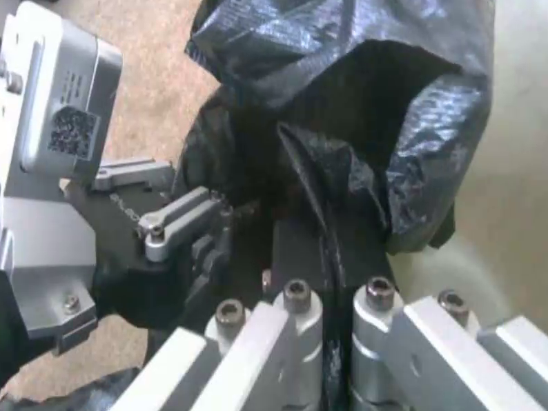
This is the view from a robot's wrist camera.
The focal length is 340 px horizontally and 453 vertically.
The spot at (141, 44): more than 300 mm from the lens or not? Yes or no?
Yes.
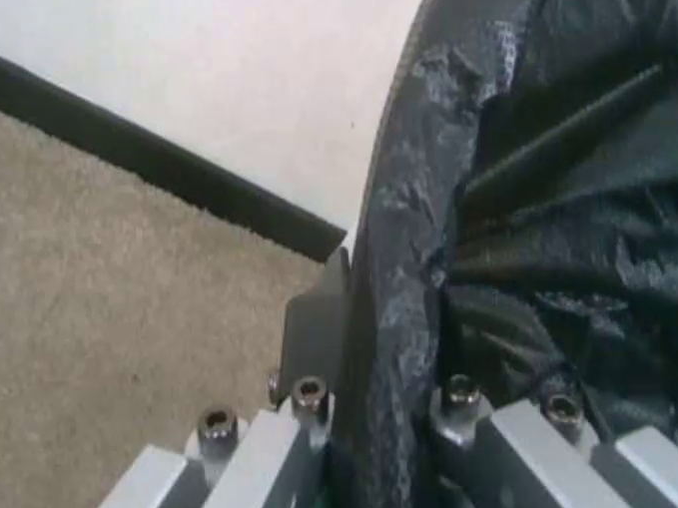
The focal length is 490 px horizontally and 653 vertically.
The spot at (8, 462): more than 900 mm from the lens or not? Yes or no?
No.
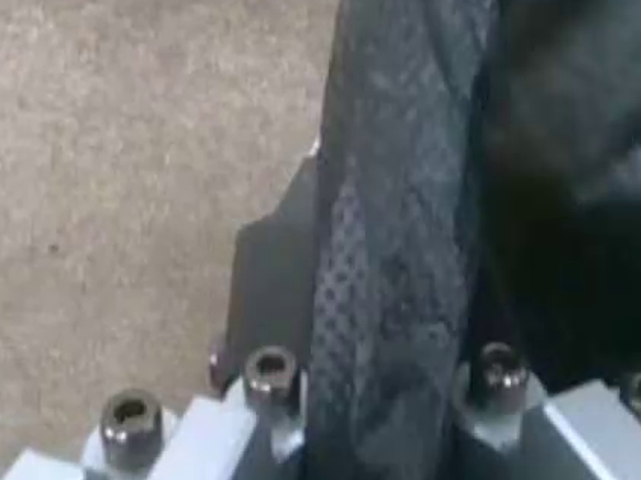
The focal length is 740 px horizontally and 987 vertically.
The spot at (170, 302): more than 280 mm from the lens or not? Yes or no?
Yes.
